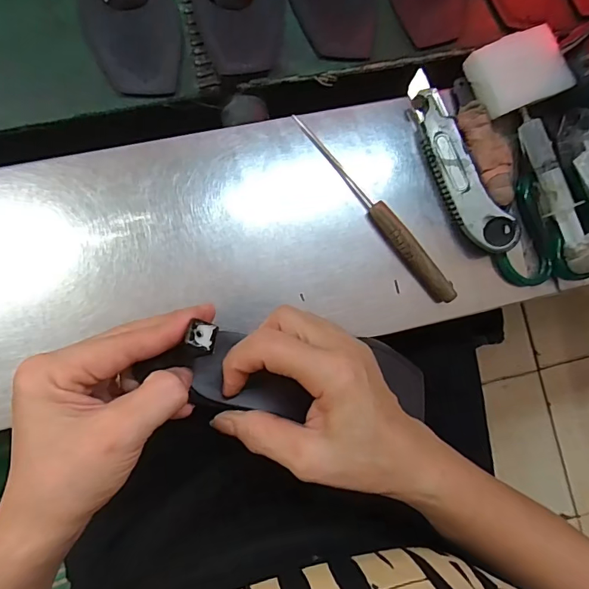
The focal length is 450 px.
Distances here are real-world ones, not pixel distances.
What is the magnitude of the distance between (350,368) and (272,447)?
6.2 centimetres

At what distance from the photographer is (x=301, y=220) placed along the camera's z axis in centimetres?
37.7

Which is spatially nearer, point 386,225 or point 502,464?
point 386,225

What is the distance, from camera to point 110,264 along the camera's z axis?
35.7cm

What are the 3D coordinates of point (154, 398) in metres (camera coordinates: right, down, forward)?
(-0.070, 0.052, 0.227)

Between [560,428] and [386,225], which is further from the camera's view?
[560,428]

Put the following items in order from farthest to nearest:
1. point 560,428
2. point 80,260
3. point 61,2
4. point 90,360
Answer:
point 560,428
point 61,2
point 80,260
point 90,360

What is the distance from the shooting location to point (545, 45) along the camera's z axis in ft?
1.20

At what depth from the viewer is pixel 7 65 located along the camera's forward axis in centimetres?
38.0

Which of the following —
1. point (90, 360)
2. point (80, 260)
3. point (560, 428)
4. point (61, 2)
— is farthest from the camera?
point (560, 428)

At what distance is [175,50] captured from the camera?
1.279 feet

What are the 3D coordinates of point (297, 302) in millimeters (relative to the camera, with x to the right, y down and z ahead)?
(3, 7, 372)

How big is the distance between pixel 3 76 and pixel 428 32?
1.220 ft

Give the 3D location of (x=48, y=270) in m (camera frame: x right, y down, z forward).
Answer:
(-0.189, -0.018, 0.349)

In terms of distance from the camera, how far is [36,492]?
0.21m

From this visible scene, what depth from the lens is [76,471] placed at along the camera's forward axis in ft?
0.68

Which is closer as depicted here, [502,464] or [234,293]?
[234,293]

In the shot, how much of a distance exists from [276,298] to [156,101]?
0.20 metres

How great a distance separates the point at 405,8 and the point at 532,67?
0.13 metres

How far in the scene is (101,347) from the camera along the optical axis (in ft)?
0.75

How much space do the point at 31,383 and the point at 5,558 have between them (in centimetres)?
8.2

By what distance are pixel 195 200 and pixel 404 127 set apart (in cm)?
19.1

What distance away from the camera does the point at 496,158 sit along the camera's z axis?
0.37 meters
